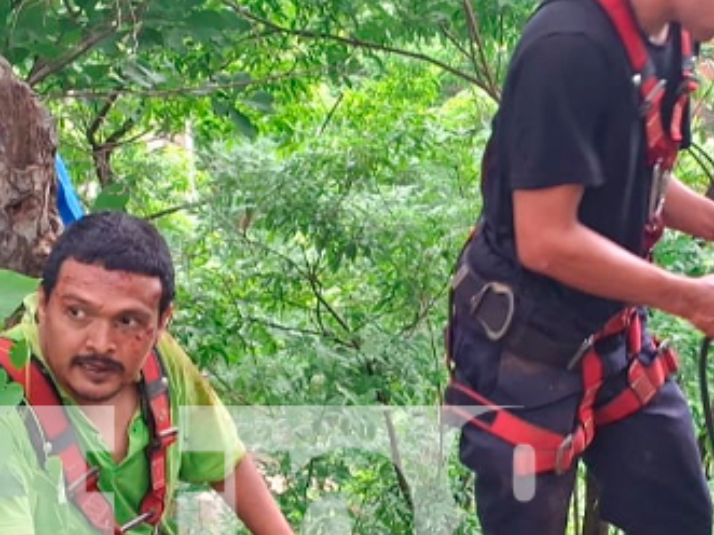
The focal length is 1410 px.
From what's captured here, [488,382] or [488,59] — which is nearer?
[488,382]

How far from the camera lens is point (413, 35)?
18.5 feet

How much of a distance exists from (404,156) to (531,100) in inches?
150

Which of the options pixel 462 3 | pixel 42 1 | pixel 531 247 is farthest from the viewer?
pixel 462 3

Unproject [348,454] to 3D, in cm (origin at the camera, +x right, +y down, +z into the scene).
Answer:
(-4, 80, 603)

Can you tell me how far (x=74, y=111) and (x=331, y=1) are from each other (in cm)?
123

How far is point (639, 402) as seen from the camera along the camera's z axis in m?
2.93

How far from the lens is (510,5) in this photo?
204 inches

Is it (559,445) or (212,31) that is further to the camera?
(212,31)

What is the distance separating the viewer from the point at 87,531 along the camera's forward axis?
260cm

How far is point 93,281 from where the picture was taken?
2536 millimetres

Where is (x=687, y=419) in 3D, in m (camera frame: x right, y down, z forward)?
(0.71, 0.33, 2.97)

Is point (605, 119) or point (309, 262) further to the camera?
point (309, 262)

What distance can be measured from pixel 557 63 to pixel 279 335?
405 cm

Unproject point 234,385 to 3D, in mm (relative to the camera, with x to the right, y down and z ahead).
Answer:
(-506, 489, 5919)

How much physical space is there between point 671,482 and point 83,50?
2068mm

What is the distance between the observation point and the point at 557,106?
2.59 metres

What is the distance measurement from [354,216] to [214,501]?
1423 mm

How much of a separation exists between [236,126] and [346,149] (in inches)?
39.0

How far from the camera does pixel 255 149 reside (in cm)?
646

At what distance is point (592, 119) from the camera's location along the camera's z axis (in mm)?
2635

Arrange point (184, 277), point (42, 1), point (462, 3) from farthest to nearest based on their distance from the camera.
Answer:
point (184, 277) > point (462, 3) > point (42, 1)

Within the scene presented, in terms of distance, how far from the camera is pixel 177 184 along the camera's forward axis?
7.14m
